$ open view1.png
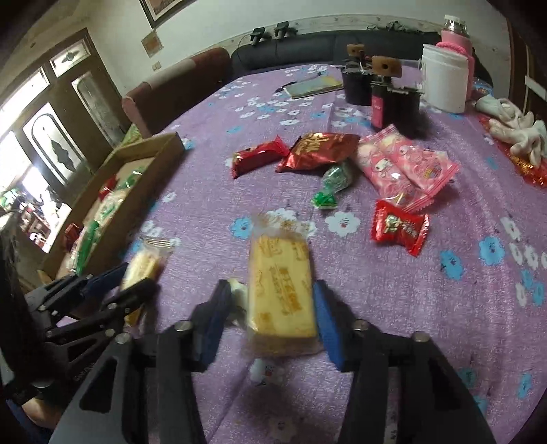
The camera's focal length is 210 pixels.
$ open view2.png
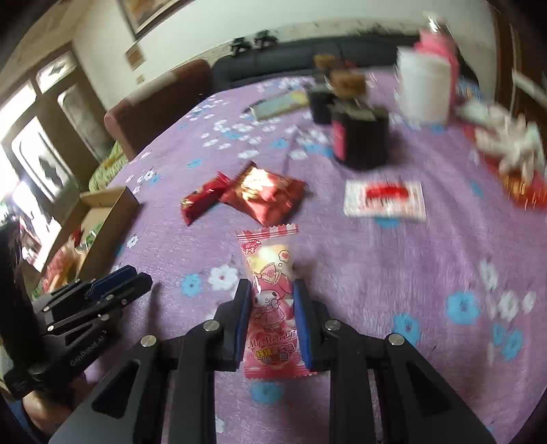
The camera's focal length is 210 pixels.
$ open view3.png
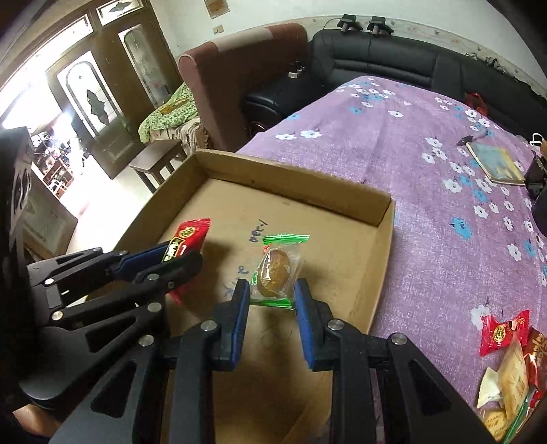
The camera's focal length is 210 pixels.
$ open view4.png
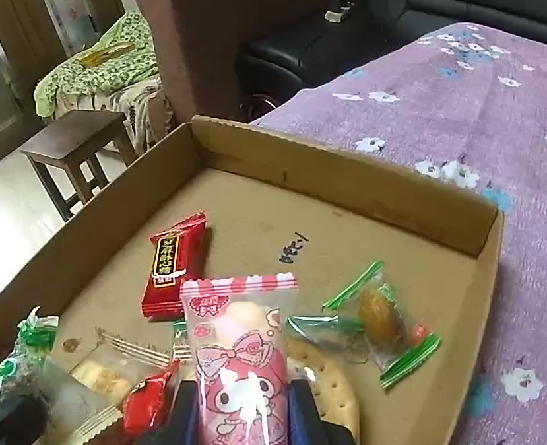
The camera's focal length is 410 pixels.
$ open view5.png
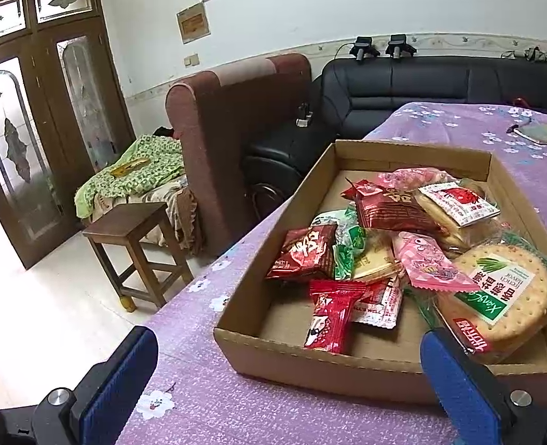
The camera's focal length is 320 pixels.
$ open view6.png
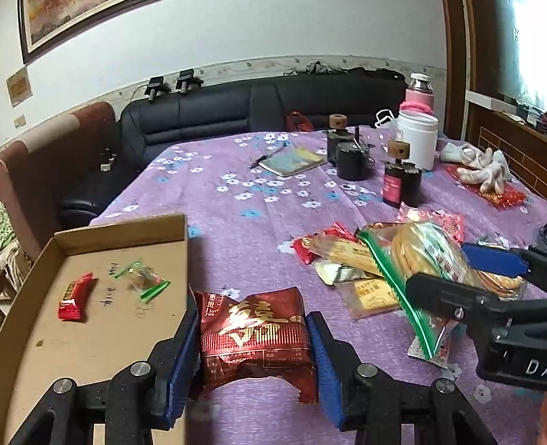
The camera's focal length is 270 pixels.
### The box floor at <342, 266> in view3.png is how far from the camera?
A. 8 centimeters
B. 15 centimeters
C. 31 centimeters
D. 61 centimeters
B.

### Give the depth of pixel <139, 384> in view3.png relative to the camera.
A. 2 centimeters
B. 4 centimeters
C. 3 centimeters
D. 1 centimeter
B.

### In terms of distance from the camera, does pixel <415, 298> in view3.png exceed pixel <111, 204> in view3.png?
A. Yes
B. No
B.

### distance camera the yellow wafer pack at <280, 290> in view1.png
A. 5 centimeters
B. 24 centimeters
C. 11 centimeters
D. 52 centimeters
C.

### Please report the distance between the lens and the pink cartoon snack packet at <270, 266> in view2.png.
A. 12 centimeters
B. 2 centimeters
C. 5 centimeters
A.

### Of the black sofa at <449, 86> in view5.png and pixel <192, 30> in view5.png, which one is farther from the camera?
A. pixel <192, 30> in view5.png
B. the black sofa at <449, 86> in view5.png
A.

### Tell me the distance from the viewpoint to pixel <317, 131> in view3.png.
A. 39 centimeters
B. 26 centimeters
B.

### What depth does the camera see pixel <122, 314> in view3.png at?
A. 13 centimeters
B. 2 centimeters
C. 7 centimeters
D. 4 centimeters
C.

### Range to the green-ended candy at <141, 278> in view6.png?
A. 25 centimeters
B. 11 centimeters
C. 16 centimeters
A.

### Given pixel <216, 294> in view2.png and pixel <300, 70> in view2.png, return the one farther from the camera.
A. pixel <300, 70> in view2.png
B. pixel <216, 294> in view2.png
A.

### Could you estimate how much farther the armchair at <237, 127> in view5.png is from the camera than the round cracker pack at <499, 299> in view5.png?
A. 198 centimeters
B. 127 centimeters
B.

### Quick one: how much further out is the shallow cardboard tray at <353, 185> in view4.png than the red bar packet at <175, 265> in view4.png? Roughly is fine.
3 centimeters.

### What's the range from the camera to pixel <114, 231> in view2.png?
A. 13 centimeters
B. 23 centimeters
B.

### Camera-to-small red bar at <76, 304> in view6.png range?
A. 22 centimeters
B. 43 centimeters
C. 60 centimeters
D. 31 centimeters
A.

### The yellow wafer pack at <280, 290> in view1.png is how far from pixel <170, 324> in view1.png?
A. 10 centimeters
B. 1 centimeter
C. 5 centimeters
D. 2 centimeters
A.

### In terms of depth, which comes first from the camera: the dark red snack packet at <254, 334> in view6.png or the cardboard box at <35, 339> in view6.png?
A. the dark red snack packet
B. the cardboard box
A.

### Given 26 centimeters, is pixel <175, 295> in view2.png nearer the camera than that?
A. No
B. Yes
B.

